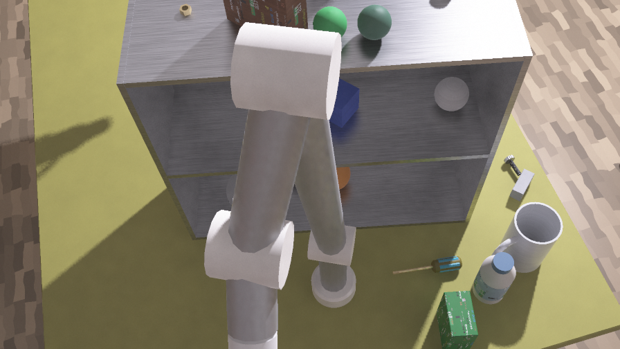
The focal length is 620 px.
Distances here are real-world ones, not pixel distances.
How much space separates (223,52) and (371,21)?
177 mm

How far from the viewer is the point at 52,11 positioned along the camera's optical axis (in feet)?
4.525

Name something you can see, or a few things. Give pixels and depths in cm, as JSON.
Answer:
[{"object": "ball", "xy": [451, 93], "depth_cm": 88.3}, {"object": "box", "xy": [457, 320], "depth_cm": 88.2}, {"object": "mug", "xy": [535, 228], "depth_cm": 100.9}, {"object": "block", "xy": [522, 185], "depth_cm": 106.6}]

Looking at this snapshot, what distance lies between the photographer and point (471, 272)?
101.4 cm

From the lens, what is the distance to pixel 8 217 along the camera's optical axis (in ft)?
6.644

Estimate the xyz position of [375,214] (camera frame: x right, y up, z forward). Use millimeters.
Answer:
(113, -69, 1068)

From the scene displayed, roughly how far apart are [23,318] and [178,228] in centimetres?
104.0

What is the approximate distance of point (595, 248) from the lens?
6.139 ft

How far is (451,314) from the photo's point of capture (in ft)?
2.913

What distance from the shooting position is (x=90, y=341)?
98.3 centimetres

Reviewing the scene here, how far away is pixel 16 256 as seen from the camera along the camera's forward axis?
1.949 meters

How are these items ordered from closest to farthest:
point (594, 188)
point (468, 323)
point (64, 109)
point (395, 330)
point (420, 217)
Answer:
point (468, 323)
point (395, 330)
point (420, 217)
point (64, 109)
point (594, 188)

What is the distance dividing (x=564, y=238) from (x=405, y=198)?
272 millimetres

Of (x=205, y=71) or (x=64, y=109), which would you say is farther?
(x=64, y=109)

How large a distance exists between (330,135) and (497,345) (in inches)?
24.04

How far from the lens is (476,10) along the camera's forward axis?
745 mm

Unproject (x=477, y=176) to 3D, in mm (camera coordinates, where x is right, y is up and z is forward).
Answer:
(259, -4, 951)

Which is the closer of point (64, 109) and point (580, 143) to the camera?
point (64, 109)
